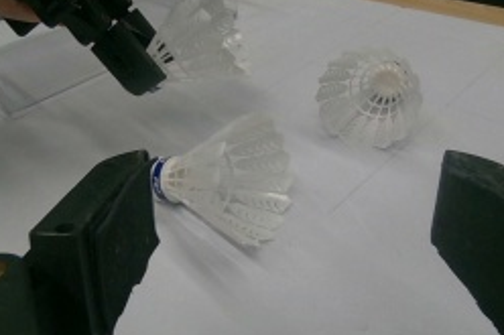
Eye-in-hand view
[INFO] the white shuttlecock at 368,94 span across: 6.1 cm
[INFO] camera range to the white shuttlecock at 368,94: 26.4 cm
